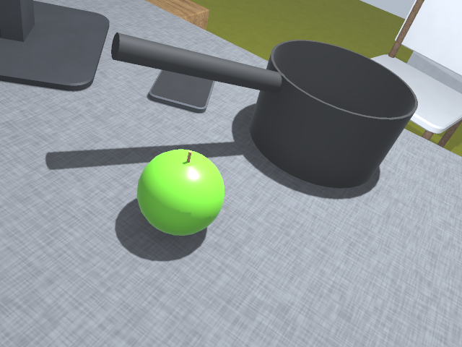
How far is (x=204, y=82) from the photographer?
1.780ft

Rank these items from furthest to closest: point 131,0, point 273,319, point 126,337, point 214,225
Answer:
point 131,0, point 214,225, point 273,319, point 126,337

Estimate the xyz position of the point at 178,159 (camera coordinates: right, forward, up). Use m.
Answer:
(-0.041, 0.319, 0.011)

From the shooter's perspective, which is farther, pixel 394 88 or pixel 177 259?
pixel 394 88

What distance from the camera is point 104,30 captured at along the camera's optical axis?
58.3 cm

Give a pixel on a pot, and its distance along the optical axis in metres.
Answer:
(297, 116), 0.410 metres

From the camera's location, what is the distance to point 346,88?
0.54 meters

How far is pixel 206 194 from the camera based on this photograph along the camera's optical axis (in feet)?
1.03

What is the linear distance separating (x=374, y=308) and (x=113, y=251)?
219 mm

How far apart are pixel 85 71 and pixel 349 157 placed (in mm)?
323

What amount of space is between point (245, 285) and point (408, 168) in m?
0.30

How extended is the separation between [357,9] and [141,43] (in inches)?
165.27

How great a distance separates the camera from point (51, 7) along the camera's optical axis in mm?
598

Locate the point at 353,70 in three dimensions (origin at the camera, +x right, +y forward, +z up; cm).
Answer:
(15.8, 52.5, 13.3)

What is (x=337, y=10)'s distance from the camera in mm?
3825

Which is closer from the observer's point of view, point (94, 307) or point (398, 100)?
point (94, 307)

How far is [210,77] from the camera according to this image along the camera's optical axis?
1.227 feet

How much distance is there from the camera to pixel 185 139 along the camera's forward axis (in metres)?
0.45
